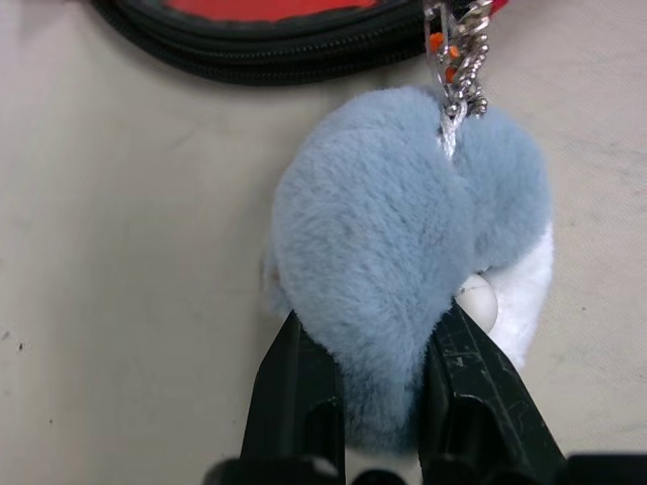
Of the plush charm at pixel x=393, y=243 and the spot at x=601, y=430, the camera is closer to the plush charm at pixel x=393, y=243.
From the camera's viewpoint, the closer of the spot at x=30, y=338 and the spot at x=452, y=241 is the spot at x=452, y=241.
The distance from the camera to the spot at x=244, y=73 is 12.6 centimeters.
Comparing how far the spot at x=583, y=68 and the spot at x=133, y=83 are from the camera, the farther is the spot at x=133, y=83.
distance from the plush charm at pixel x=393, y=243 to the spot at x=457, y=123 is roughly 3.0 centimeters
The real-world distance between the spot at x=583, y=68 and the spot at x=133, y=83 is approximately 14.2 centimeters.
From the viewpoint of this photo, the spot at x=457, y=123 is 7.8 centimeters away.
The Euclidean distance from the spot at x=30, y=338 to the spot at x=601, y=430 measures 18.2 centimeters.
